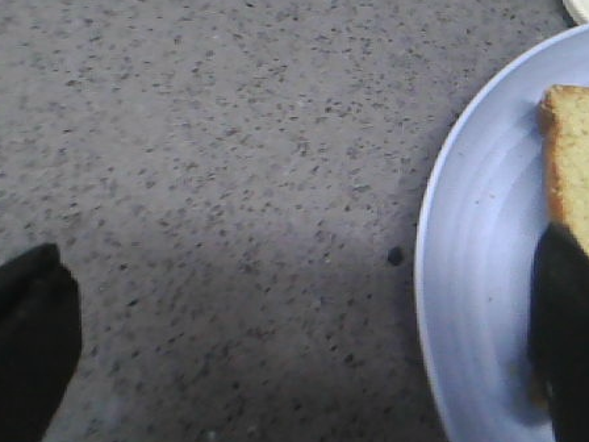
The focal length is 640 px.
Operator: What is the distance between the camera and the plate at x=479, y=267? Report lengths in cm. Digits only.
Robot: 23.2
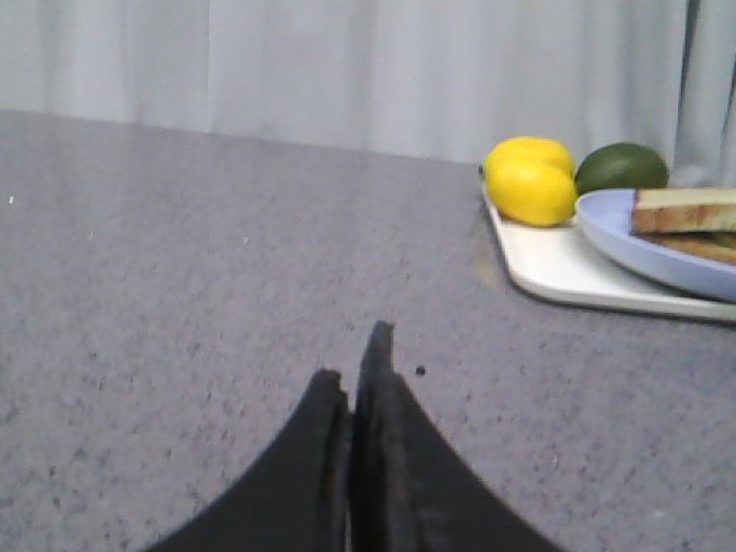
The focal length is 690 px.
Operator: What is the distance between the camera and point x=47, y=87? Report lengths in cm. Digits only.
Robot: 77.7
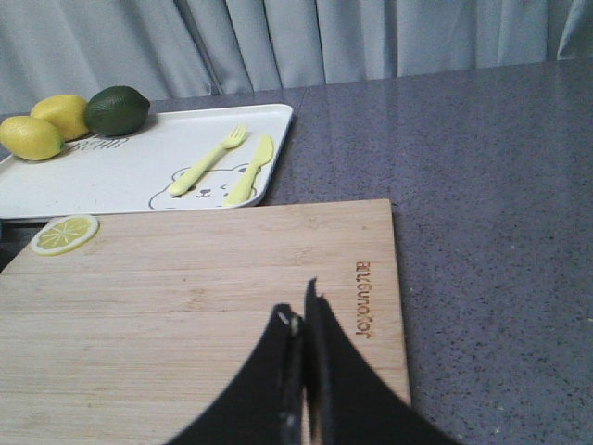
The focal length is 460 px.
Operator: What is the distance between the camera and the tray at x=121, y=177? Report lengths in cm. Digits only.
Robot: 54.0
